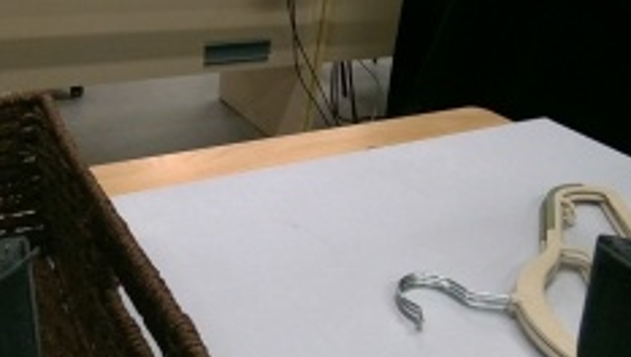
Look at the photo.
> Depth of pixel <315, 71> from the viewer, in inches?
~73.3 in
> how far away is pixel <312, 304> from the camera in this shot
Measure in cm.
~39.6 cm
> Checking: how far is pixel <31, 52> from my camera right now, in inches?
~54.0 in
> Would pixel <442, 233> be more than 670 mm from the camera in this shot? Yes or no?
no
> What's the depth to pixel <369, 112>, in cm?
~216.9 cm
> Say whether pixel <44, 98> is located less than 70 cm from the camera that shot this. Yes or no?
yes
